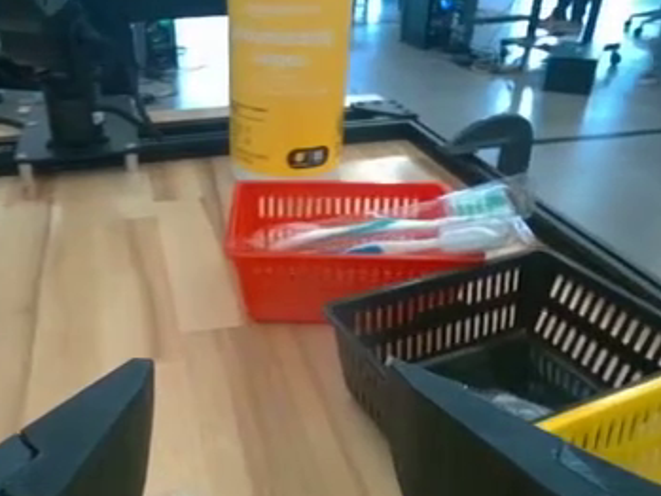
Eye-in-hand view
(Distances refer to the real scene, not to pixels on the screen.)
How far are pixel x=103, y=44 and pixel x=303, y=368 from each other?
Roughly 41.0 centimetres
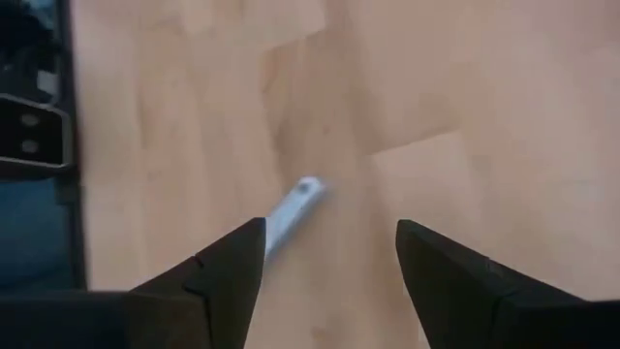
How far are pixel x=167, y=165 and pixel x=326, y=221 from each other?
Roughly 11.0 centimetres
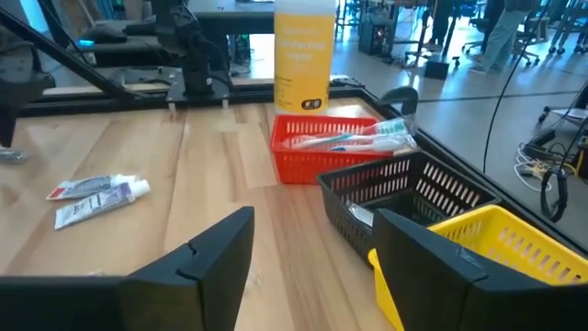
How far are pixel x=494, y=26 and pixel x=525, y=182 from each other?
Roughly 314.4 centimetres
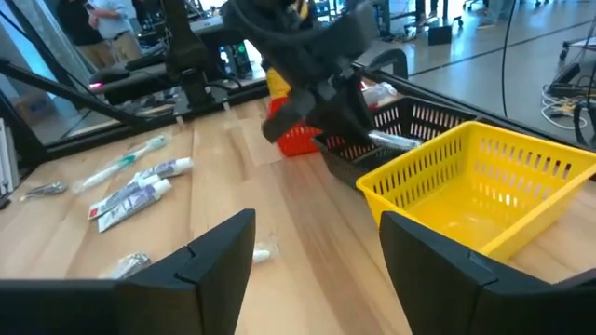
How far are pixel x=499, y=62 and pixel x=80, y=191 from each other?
Roughly 344.9 centimetres
